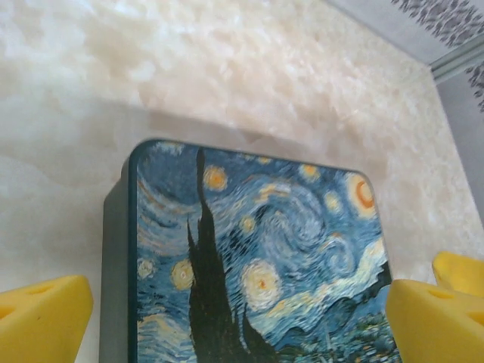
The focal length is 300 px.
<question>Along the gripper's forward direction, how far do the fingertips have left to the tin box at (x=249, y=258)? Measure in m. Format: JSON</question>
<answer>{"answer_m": 0.043}</answer>
